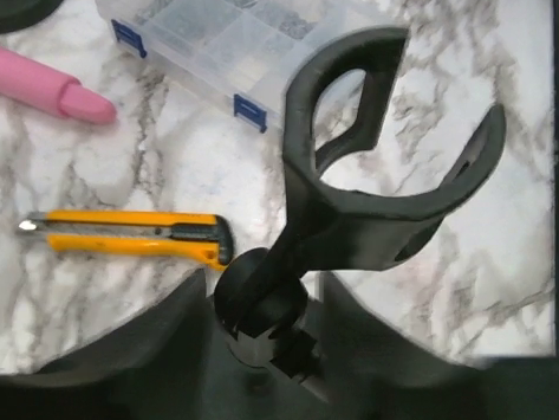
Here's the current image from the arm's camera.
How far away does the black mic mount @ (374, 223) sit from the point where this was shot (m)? That's 0.078 metres.
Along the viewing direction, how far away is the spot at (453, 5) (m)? About 0.441 metres.
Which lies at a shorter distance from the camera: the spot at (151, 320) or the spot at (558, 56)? The spot at (151, 320) sits closer.
